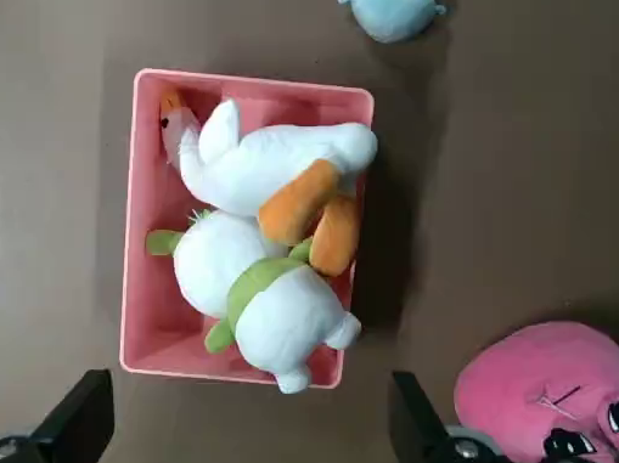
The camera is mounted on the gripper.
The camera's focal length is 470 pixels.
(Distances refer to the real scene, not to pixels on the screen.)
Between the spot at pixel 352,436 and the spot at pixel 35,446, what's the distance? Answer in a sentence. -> The segment joining the spot at pixel 352,436 and the spot at pixel 35,446 has a length of 59.0 cm.
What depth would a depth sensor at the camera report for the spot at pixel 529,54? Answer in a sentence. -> The photo places the spot at pixel 529,54 at a depth of 56.7 cm.
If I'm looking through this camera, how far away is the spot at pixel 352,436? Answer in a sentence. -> From the lens, the spot at pixel 352,436 is about 63.5 cm away.
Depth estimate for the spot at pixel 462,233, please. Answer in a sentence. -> The camera is separated from the spot at pixel 462,233 by 59.9 cm.
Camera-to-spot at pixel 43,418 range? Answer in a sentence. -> The distance from the camera to the spot at pixel 43,418 is 60.8 cm.
